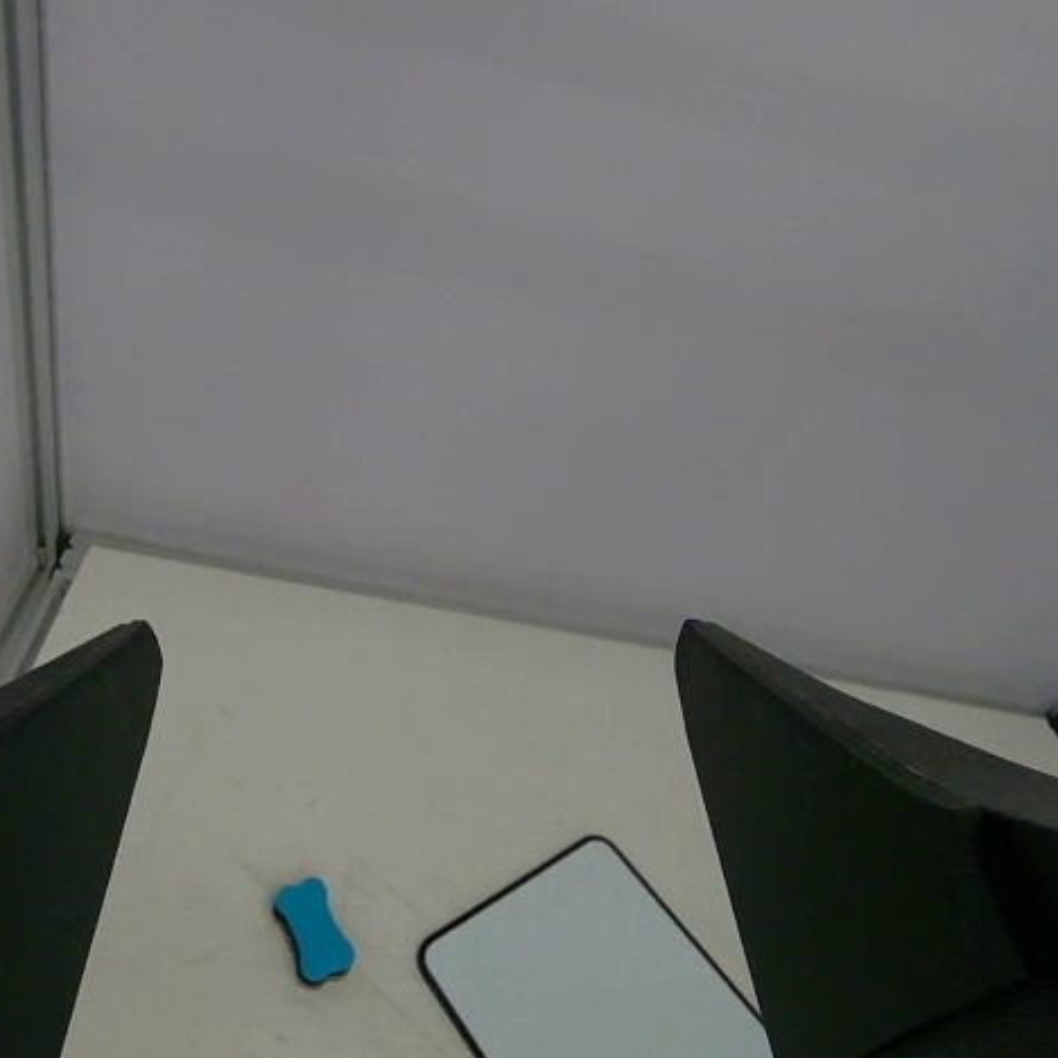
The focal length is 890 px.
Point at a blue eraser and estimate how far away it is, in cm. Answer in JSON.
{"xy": [322, 946], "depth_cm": 62.7}
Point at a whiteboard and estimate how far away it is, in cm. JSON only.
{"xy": [568, 968], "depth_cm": 66.4}
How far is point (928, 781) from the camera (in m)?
0.08
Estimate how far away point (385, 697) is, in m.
0.83
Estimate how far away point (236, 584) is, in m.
0.90
